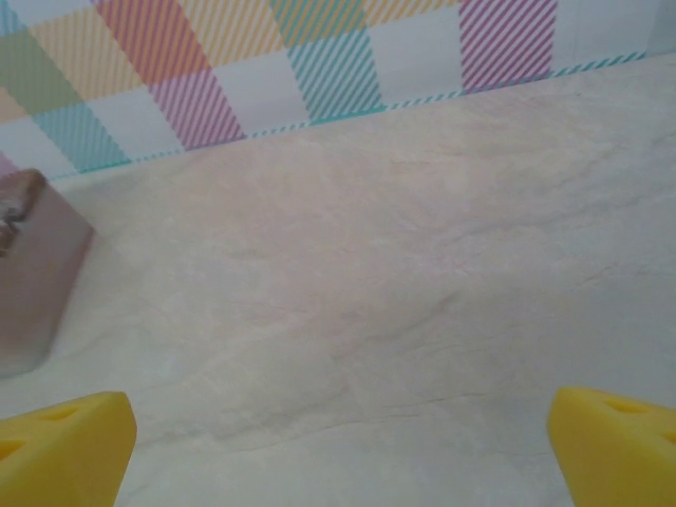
Prompt: i need the depth for the point at (386, 388)
Response: 0.254m

Prompt: Which is nearer in depth, the point at (379, 224) or the point at (257, 105)?
Response: the point at (379, 224)

Prompt: Which is at a greater distance from the camera, the point at (80, 166) or the checked wall seen at (316, 63)?
Response: the point at (80, 166)

Prompt: So how far away from us is the point at (604, 52) in this picture?
Response: 0.410m

Prompt: depth from camera for the point at (439, 240)
Response: 0.316m

